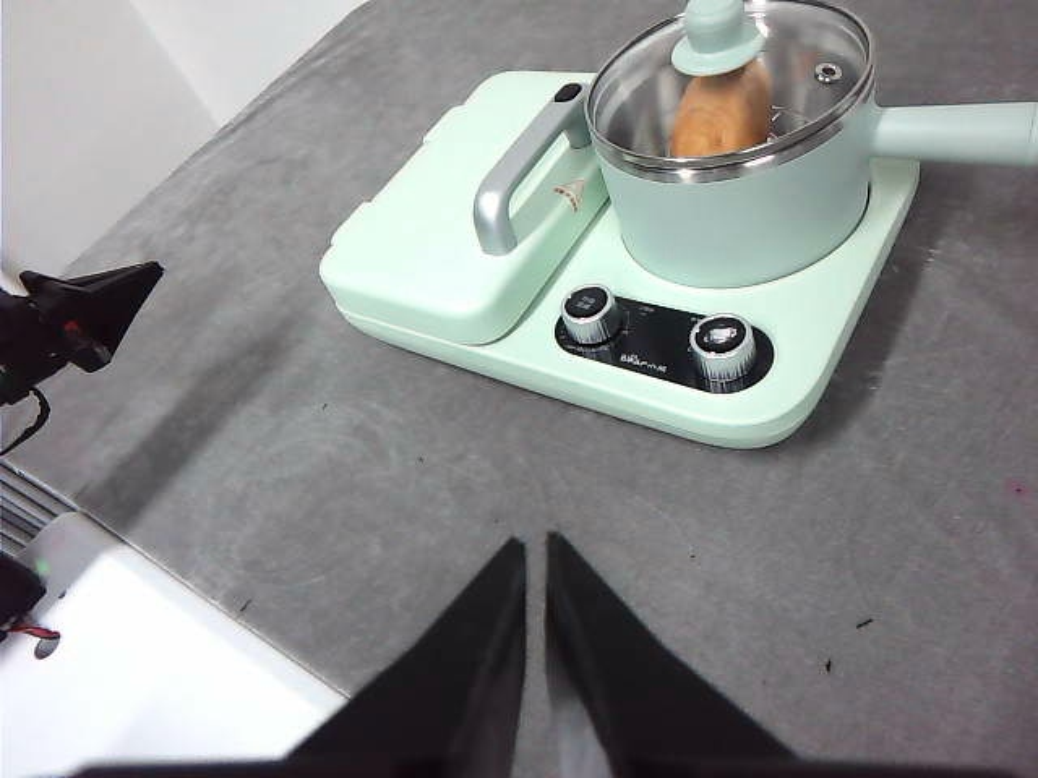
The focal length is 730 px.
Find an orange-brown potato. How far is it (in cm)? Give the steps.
Location: (725, 109)
Edges: (676, 115), (771, 102)
Size in the image = √((771 - 676)² + (115 - 102)²) = 96 px
Real size ≈ 5.2 cm
Distance = focal length × real size / size in the image = 730 × 5.2 / 96 = 39.5 cm
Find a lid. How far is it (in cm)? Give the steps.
Location: (816, 57)
Edges: (591, 90), (870, 90)
Size in the image = 870 - 591 = 279 px
Real size ≈ 15.3 cm
Distance = focal length × real size / size in the image = 730 × 15.3 / 279 = 40.0 cm
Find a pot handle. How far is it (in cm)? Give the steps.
Location: (996, 133)
Edges: (955, 106), (955, 161)
Size in the image = 161 - 106 = 55 px
Real size ≈ 2.7 cm
Distance = focal length × real size / size in the image = 730 × 2.7 / 55 = 35.8 cm
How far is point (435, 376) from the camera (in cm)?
54.6
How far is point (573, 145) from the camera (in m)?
0.499
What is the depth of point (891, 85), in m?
0.589
